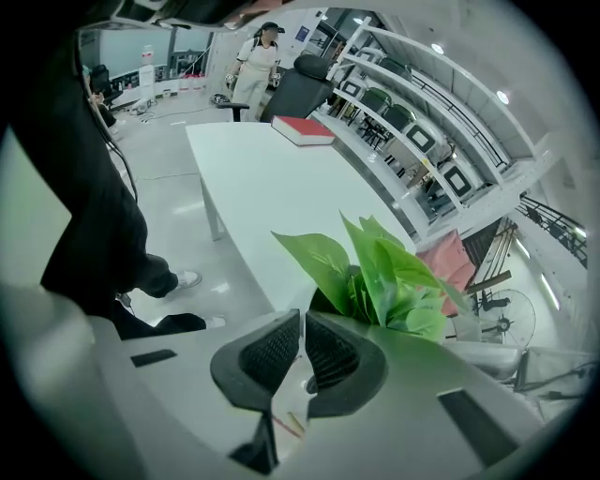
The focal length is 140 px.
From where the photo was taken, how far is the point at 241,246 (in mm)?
229

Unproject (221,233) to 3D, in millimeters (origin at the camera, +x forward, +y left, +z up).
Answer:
(917, 571, 45)

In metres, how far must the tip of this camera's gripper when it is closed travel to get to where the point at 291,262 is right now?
0.15

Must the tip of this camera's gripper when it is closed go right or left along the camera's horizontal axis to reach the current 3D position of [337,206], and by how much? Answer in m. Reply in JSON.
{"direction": "right", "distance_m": 0.110}

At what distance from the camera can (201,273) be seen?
2.589 feet

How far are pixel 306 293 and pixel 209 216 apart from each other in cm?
74.9

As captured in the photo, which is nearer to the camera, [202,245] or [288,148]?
[288,148]

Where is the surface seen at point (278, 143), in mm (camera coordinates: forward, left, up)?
(441, 84, 343)

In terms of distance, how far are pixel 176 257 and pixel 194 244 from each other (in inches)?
5.97

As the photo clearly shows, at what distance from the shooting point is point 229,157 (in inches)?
12.41

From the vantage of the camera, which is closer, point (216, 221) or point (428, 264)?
point (216, 221)

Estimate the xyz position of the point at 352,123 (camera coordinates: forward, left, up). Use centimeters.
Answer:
(340.0, -148.6, 352.4)

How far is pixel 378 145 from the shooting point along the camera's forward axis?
286.2 cm

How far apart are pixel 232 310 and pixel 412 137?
1882 mm

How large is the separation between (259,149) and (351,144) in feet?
4.57

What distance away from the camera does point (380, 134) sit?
2674 millimetres

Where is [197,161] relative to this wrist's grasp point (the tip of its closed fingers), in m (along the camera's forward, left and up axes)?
(0.162, 0.247, 0.243)

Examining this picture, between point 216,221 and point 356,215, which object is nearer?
point 356,215

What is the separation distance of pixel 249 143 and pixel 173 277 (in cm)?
80.8

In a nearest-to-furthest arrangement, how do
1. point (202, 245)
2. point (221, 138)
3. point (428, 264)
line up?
point (221, 138) → point (202, 245) → point (428, 264)

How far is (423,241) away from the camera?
111.3 cm

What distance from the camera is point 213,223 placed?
0.78 meters

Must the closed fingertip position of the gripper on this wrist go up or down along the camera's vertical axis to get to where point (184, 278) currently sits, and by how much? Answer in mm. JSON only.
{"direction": "down", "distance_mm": 179}

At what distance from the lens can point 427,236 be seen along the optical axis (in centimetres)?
109.6

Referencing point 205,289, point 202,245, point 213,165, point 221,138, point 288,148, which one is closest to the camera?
point 213,165

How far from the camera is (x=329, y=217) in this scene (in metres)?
0.36

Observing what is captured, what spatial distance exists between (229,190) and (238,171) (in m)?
0.07
